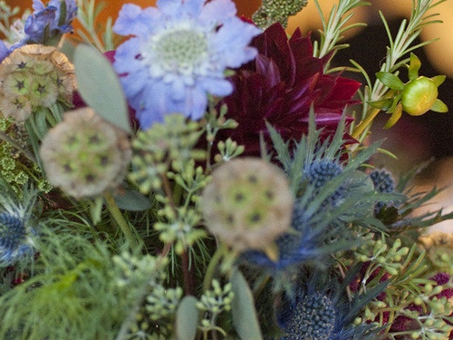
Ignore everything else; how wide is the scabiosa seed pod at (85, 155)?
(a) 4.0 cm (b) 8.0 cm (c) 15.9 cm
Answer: a
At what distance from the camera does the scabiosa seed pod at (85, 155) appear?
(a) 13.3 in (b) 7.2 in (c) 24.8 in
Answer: c
